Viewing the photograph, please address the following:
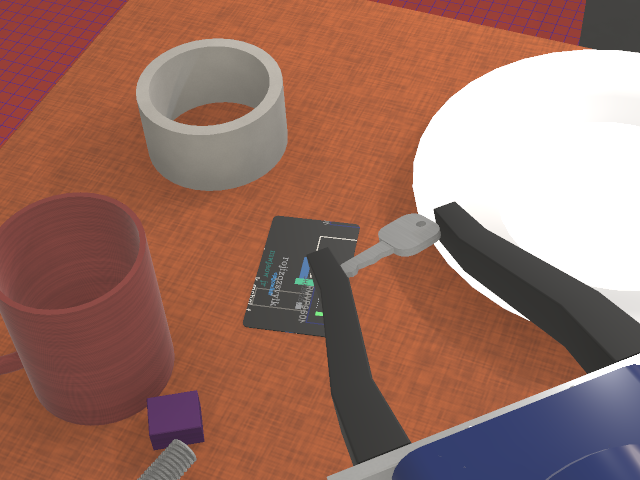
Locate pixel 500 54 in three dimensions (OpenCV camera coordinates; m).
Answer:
(0.126, -0.130, 0.766)

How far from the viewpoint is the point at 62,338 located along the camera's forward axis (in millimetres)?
522

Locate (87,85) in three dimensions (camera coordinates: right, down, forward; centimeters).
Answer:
(-16.2, -10.8, 76.5)

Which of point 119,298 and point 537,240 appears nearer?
point 119,298

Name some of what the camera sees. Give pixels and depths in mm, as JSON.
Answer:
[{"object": "block", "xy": [175, 419], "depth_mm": 562}]

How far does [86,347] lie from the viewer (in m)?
0.530

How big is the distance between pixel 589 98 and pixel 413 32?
0.463 feet

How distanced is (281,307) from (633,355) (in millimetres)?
316

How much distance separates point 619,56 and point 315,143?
210mm

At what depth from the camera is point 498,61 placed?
762 mm

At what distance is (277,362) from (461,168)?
17.4 centimetres

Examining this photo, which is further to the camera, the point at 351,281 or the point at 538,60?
the point at 538,60

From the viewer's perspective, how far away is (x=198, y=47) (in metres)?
0.710

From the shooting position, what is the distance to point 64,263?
1.942 feet

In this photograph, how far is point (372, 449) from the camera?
1.056 feet

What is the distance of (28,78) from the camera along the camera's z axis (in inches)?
88.17

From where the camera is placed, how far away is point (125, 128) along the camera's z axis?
2.406 feet

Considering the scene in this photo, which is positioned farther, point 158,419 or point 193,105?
point 193,105
